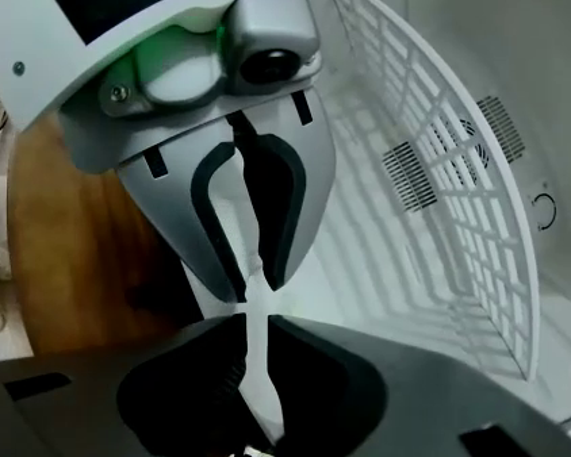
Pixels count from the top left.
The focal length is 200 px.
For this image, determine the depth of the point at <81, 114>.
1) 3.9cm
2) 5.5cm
2) 5.5cm
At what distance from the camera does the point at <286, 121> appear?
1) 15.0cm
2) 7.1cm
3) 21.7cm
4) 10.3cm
4) 10.3cm
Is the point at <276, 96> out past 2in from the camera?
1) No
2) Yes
2) Yes
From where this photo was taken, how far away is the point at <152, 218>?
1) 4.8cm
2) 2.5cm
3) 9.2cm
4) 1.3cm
3) 9.2cm
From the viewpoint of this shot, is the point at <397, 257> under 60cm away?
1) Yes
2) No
1) Yes
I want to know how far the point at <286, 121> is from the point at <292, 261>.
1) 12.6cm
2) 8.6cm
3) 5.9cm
2) 8.6cm
